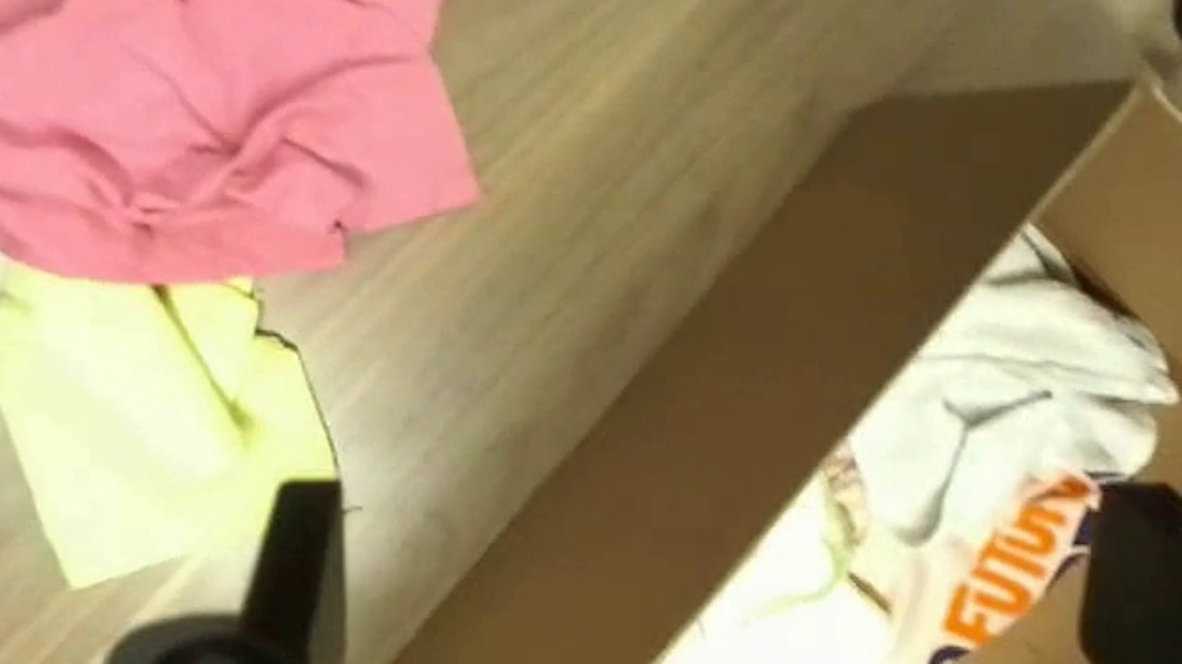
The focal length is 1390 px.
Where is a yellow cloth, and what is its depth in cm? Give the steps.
Pixel: (154, 399)
Endpoints: (17, 451), (294, 351)
Apparent size = √((294 − 17)² + (451 − 351)²) = 294 px
Real size ≈ 15.9 cm
Distance = focal length × real size ÷ apparent size = 1390 × 15.9 ÷ 294 = 75.2 cm
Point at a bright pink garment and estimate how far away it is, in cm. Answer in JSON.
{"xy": [171, 118], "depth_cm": 70.4}
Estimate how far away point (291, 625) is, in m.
0.126
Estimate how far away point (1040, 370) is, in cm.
71.3
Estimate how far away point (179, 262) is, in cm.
72.3
